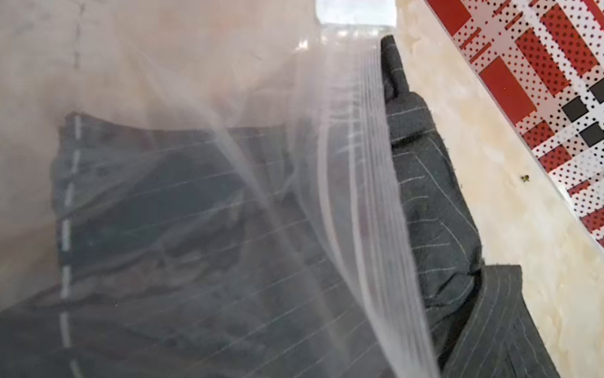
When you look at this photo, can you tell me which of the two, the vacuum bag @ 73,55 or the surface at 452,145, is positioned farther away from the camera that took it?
the surface at 452,145

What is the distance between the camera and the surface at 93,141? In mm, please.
199 mm

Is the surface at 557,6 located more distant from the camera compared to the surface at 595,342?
yes

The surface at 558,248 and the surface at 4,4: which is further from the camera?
the surface at 558,248

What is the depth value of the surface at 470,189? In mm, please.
296 mm

